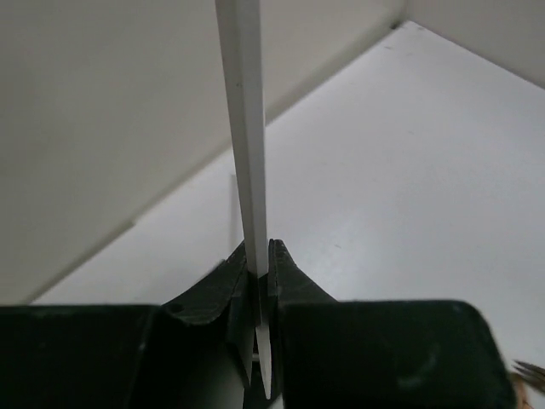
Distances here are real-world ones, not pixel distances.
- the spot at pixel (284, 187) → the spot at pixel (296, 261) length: 0.11 m
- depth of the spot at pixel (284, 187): 0.47 m
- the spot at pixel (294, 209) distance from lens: 0.46 m
